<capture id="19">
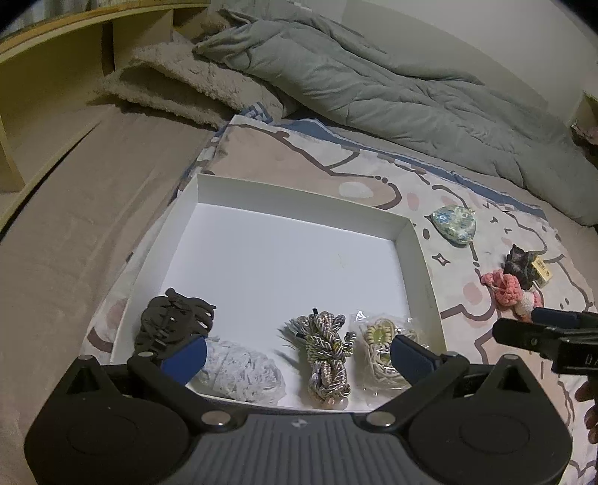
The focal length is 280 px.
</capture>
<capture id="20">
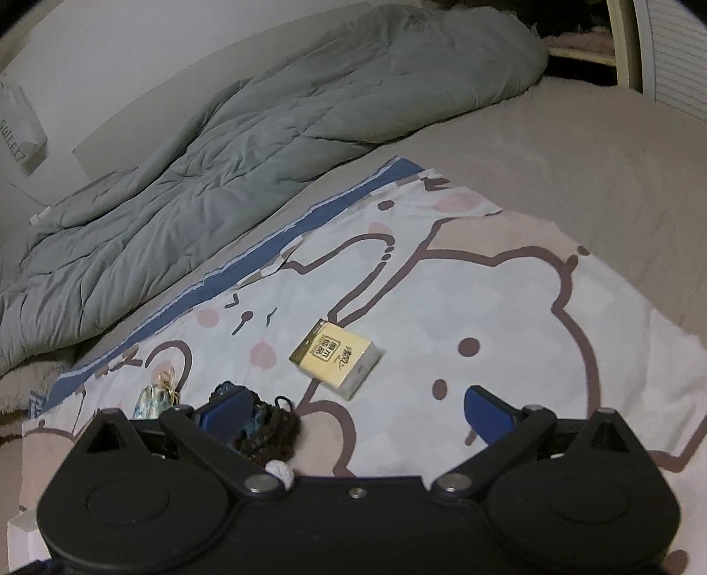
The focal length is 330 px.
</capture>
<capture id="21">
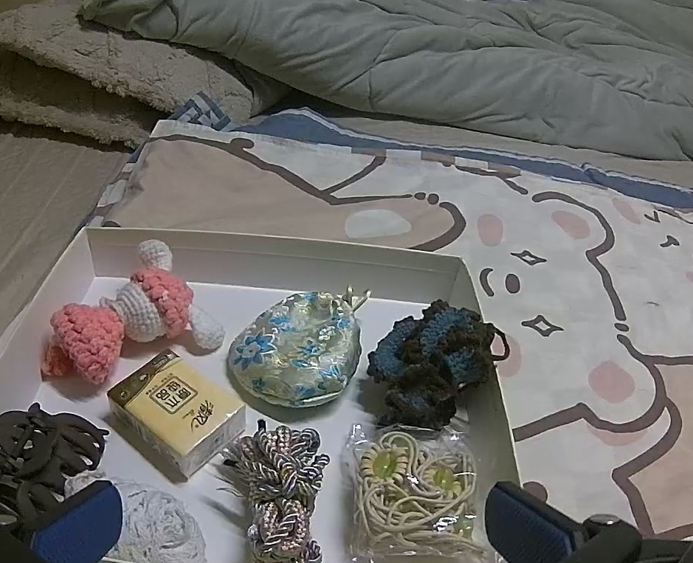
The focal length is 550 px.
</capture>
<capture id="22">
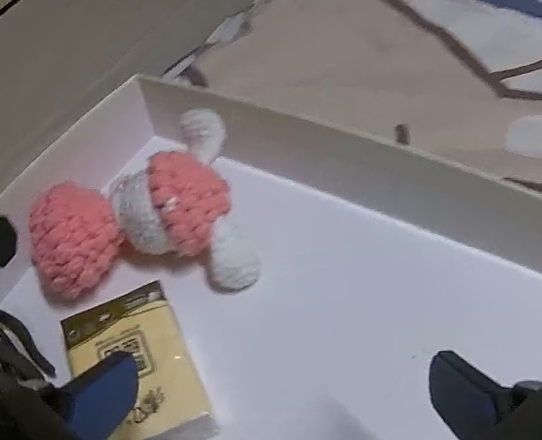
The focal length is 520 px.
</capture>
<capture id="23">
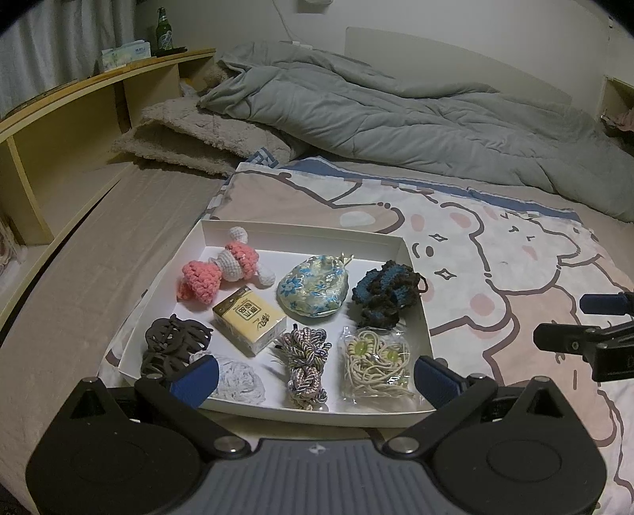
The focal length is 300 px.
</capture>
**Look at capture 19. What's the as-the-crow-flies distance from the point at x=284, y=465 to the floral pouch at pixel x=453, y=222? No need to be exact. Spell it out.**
Forty-nine centimetres.

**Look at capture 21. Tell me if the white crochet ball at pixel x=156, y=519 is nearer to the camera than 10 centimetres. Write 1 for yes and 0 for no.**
0

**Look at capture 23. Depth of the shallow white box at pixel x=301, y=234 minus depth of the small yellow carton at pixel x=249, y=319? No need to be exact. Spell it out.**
Eleven centimetres.

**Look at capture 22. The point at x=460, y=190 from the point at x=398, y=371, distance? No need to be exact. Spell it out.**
Nine centimetres.

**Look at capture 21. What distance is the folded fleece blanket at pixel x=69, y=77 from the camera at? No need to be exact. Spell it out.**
Sixty-four centimetres.

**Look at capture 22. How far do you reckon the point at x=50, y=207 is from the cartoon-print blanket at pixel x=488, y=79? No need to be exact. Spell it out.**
Thirty centimetres.

